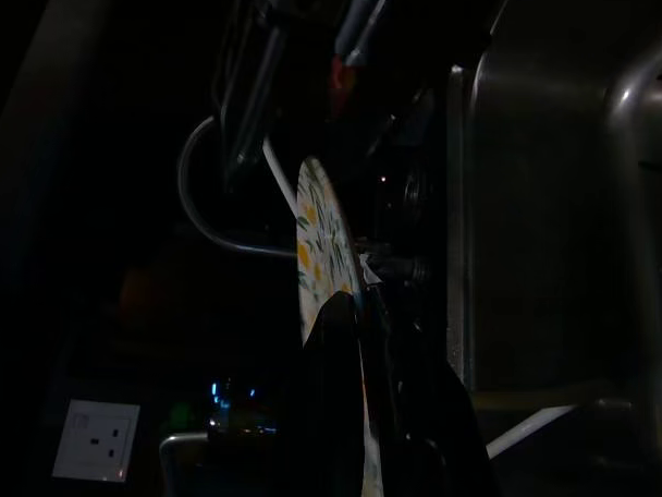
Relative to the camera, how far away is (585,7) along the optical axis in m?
0.439

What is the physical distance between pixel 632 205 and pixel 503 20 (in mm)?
252

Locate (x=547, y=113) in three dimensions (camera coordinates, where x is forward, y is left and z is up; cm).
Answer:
(51.8, -25.5, 16.0)

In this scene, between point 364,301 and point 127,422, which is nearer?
point 364,301

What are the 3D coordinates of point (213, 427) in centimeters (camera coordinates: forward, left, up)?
(45.2, 12.0, -18.3)

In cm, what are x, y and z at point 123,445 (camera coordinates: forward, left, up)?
(50.4, 23.8, -22.5)

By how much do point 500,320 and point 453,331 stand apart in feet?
0.162

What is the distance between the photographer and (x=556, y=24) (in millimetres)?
459

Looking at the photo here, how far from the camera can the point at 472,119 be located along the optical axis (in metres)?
0.528

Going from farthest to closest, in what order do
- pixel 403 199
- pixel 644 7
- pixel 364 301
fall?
pixel 403 199, pixel 644 7, pixel 364 301

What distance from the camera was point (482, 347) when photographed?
1.474 feet

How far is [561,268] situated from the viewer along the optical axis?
18.97 inches

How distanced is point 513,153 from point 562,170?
0.200 ft

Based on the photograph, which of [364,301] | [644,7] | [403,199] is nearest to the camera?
[364,301]

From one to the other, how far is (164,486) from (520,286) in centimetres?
39.5

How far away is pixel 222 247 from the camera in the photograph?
557 millimetres

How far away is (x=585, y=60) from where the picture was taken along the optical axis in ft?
1.588

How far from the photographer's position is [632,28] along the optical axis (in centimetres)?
44.6

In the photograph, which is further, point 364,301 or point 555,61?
point 555,61

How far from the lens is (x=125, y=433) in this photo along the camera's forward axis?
50.8 cm

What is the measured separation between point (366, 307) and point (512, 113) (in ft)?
1.660

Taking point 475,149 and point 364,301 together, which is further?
point 475,149

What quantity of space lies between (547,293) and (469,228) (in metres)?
0.106
